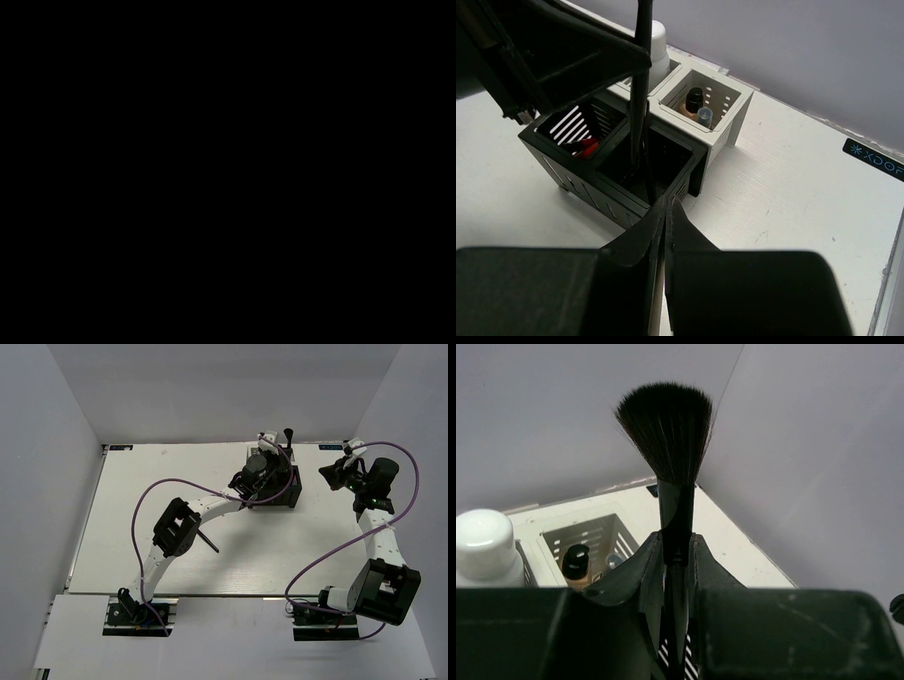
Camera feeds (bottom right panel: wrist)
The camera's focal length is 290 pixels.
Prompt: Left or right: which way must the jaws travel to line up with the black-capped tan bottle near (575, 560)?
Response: left

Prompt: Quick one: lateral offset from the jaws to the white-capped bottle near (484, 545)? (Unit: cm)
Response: left 11.8 centimetres

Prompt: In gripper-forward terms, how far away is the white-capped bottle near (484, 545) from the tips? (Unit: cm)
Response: around 1.0 centimetres

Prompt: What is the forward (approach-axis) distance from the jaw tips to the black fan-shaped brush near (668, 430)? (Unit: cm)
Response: around 1.1 centimetres

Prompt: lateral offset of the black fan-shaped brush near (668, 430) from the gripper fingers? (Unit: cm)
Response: left 0.2 centimetres

